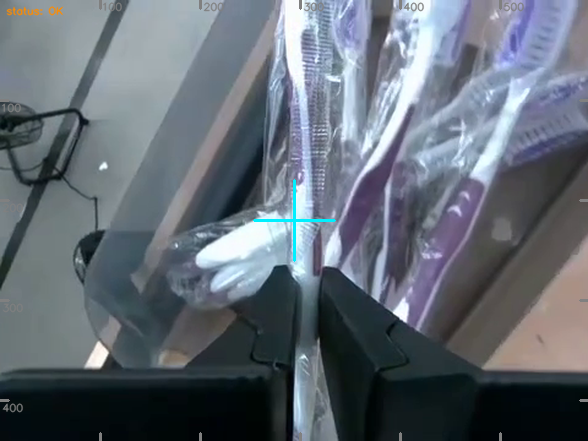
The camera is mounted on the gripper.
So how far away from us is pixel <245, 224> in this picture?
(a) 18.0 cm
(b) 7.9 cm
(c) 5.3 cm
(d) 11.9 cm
a
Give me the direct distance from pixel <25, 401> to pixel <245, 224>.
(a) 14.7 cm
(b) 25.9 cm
a
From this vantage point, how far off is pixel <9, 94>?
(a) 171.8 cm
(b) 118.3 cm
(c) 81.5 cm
a
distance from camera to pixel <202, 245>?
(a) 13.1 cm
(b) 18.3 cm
b
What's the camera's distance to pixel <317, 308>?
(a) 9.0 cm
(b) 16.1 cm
a
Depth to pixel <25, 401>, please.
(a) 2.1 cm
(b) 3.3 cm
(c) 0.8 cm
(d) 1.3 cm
b
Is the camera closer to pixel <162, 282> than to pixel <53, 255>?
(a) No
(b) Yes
b
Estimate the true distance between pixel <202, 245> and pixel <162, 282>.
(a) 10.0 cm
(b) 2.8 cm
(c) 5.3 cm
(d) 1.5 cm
b
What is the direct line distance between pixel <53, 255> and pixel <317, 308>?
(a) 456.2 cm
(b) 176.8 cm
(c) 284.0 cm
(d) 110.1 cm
b
